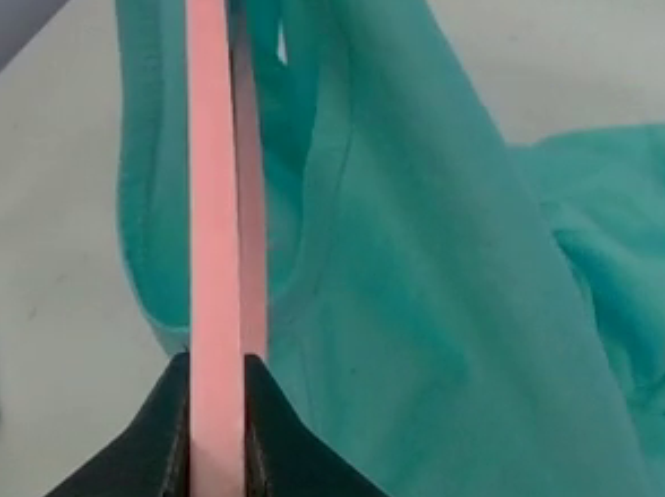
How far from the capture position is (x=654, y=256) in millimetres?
457

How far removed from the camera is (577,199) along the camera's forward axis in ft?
1.63

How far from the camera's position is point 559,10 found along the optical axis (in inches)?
24.29

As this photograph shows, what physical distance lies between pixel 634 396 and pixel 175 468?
368 mm

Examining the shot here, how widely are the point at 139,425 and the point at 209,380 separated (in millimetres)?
11

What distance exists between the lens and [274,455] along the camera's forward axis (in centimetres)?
10.4

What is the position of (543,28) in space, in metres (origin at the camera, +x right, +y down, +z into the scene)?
(0.139, -0.147, 0.612)

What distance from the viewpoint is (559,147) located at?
21.41 inches

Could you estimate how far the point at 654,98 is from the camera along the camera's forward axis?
0.55 metres

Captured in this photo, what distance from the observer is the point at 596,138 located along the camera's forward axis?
541 millimetres

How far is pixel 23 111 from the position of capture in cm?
76.8

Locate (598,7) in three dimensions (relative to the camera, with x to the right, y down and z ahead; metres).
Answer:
(0.173, -0.159, 0.607)

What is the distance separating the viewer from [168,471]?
0.316 ft

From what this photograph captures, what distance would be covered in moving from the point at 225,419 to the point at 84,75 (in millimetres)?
707

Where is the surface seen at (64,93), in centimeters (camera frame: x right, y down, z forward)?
(-23.6, -13.7, 76.2)

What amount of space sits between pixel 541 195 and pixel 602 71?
11.5cm
